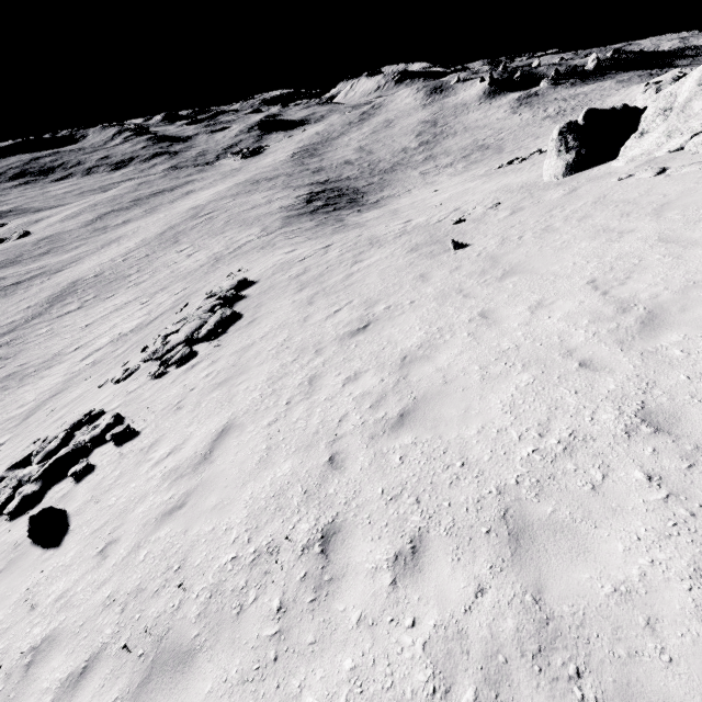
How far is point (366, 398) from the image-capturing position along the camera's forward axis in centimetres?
679

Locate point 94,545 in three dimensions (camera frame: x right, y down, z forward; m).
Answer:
(-4.49, 3.41, 6.15)

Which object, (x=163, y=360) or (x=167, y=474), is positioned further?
(x=163, y=360)

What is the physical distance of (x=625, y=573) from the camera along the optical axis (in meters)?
3.09

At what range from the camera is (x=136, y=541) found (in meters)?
5.78

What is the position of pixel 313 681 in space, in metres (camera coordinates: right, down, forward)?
(-0.35, 3.03, 3.22)

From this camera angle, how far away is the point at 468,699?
2.77 meters

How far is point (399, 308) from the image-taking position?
9984mm

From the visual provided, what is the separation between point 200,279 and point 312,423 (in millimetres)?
23497

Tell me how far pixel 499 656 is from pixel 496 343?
4.97 metres

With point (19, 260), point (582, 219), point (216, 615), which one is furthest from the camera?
point (19, 260)

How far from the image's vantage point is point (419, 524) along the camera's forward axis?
4.16 m

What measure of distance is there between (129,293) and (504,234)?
30.3m

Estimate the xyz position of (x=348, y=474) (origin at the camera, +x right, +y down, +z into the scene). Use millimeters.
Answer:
(-41, 1850, 5262)

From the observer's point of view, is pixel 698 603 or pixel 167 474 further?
pixel 167 474

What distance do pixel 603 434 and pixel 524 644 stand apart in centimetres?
257

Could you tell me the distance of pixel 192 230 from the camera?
41.3 m

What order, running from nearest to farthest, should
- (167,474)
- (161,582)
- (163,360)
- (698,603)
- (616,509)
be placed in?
(698,603) < (616,509) < (161,582) < (167,474) < (163,360)

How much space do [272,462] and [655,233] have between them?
992cm

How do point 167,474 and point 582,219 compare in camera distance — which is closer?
point 167,474

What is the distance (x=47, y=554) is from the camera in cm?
651

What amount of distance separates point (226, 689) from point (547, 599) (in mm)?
3164

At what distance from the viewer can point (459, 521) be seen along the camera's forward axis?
4.03 metres
